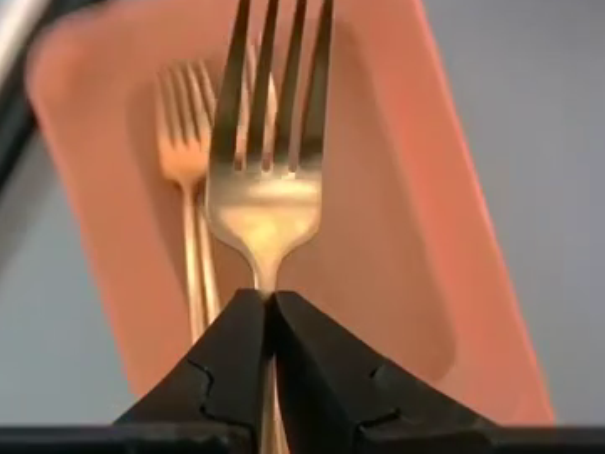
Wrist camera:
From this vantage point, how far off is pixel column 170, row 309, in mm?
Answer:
239
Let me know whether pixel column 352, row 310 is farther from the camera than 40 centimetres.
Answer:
no
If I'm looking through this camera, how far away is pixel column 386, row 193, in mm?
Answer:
236
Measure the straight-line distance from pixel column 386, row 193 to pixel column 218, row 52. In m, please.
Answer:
0.093
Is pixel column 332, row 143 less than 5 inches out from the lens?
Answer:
no
